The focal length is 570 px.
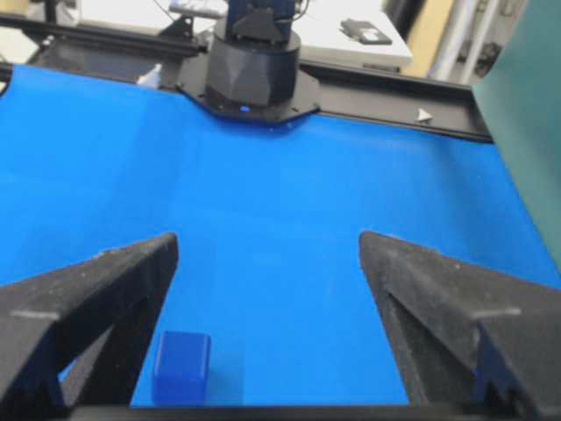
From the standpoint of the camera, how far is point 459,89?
936 mm

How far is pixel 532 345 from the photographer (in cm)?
7.9

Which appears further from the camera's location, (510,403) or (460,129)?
(460,129)

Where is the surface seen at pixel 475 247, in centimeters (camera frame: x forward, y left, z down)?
(64.4, -22.5, 3.4)

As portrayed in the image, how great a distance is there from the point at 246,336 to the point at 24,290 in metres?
0.397

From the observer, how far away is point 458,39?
2641mm

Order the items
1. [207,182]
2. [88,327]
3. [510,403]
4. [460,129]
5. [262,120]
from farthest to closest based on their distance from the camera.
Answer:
[460,129], [262,120], [207,182], [88,327], [510,403]

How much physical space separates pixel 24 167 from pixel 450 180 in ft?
1.677

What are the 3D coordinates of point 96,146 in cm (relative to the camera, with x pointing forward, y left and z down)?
(65.3, 20.6, -8.1)

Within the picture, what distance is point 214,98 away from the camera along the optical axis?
76.2 centimetres

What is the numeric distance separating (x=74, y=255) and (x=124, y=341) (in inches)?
16.45

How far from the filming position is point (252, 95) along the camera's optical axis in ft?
2.502

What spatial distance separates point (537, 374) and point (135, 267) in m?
0.080

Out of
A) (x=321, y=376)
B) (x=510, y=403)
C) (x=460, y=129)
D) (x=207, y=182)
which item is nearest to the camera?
(x=510, y=403)

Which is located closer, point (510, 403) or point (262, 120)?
point (510, 403)

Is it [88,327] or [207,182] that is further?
[207,182]

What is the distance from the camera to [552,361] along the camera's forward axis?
0.078 m

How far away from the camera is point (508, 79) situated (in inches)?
33.44

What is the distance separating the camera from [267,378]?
0.458 meters

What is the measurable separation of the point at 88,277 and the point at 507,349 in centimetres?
7.5

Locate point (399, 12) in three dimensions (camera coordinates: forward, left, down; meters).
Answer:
(2.541, -0.546, -0.915)

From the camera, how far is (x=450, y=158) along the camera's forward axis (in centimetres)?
78.2

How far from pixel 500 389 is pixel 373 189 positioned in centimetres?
62.2
